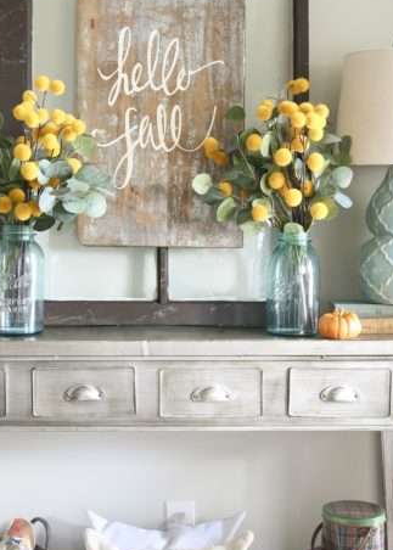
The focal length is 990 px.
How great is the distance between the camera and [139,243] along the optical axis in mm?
2665

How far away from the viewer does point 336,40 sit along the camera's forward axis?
2715mm

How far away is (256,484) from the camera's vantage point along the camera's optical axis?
2.78 metres

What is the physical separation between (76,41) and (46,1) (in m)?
0.13

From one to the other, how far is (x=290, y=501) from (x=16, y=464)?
774 millimetres

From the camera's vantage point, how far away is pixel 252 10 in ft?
8.87

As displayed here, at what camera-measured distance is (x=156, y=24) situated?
2.66 metres

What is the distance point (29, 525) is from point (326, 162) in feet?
3.97

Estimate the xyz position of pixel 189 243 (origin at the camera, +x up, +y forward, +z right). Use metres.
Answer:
(0.08, 2.67, -0.02)

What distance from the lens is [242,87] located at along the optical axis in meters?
2.67

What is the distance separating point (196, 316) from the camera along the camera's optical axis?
269 centimetres

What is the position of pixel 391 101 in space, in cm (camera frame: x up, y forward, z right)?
(43, 249, 48)

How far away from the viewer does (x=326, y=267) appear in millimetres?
2746

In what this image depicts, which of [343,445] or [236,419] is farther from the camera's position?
[343,445]

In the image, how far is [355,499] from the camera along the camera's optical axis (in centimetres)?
279

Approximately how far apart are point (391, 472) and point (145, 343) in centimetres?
86

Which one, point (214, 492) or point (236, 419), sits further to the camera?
point (214, 492)

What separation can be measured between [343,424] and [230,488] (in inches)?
21.3

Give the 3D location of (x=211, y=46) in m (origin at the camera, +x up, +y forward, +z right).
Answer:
(0.61, 2.67, 0.04)

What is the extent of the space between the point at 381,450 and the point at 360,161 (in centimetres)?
80
